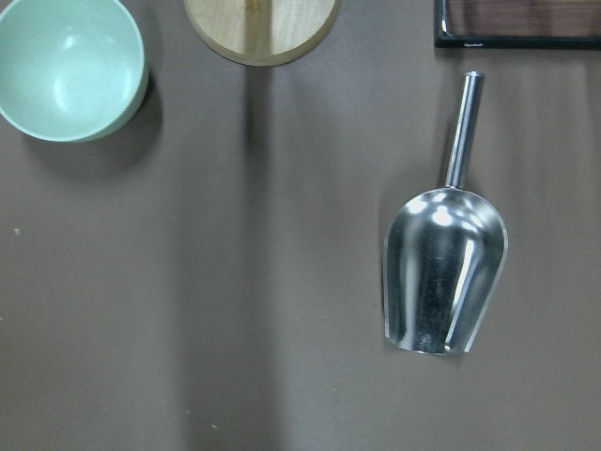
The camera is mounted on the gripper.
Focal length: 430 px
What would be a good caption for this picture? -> A shiny metal scoop lies on a plain surface near a pale green bowl and other partly visible items.
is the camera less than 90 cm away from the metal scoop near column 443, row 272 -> yes
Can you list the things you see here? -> Pale green bowl, round wooden object, metal scoop, dark-edged brown tray
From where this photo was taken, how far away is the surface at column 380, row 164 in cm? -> 40.1
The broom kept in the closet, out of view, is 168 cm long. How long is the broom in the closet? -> 168 cm
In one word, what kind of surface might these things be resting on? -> Tabletop
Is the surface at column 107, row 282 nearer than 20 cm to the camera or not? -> no
